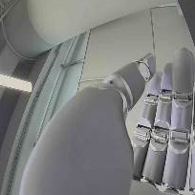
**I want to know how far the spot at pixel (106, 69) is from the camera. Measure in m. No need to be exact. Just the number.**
1.3

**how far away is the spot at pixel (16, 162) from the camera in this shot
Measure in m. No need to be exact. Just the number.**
1.2

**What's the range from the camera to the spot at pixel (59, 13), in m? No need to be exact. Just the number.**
1.2

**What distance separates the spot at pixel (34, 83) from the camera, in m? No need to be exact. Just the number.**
1.4

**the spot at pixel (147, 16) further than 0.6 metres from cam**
Yes

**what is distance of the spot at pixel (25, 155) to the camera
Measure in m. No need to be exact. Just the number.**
1.3

